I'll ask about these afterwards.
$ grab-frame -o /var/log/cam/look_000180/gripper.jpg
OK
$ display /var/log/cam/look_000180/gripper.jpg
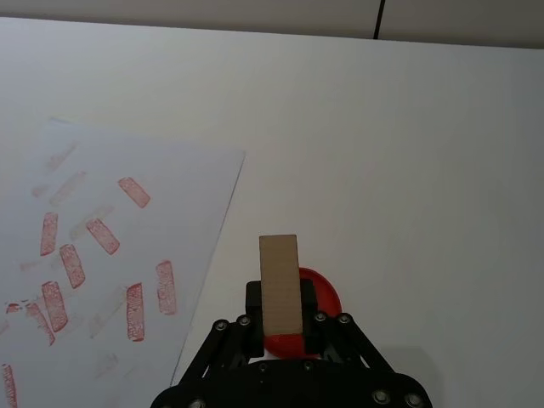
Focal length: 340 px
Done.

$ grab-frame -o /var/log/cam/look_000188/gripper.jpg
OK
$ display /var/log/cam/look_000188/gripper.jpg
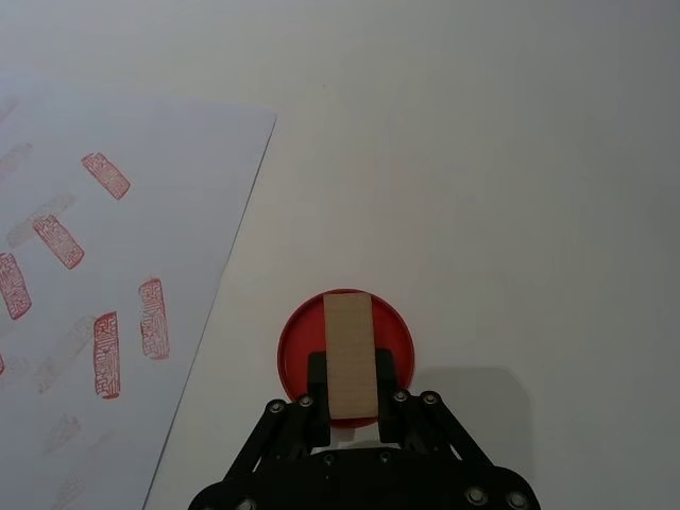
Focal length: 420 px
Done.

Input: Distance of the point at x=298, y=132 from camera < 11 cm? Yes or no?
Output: no
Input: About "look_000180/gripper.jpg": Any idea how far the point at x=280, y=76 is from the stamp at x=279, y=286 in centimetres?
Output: 26.0 cm
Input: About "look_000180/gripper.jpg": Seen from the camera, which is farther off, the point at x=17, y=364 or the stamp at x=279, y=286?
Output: the point at x=17, y=364
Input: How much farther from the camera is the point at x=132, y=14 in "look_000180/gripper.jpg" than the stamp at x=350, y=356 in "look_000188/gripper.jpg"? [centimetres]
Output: 24.7 cm
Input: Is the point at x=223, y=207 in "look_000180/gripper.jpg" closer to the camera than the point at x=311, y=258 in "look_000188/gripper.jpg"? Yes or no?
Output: no
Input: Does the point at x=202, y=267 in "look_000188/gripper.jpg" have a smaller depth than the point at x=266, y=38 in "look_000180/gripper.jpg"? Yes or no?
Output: yes
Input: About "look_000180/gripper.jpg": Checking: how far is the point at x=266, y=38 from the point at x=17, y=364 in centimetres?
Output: 37.7 cm
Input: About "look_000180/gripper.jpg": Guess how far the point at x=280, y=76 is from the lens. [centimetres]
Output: 35.0 cm
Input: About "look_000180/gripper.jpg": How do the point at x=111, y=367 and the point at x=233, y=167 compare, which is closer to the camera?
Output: the point at x=111, y=367
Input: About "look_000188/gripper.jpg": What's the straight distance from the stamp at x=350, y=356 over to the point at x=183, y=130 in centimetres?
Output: 18.5 cm
